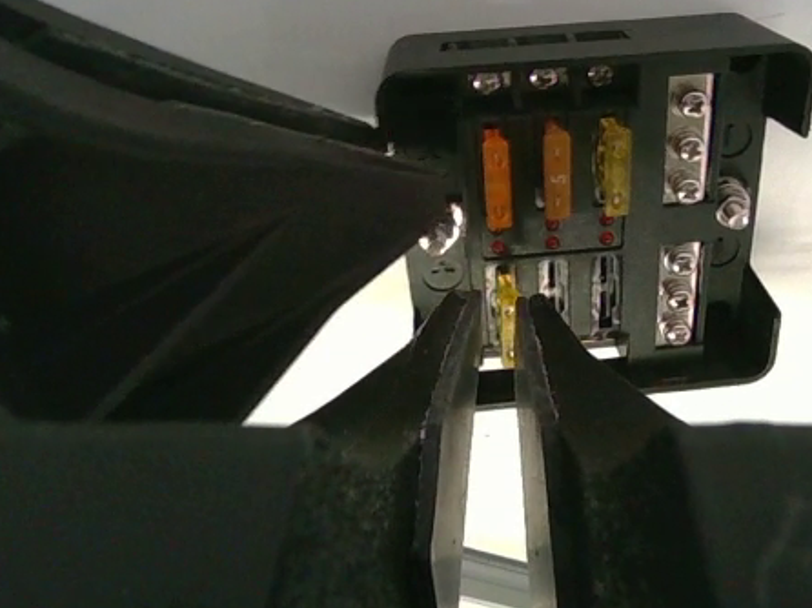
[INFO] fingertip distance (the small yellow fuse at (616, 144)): 4.5 centimetres
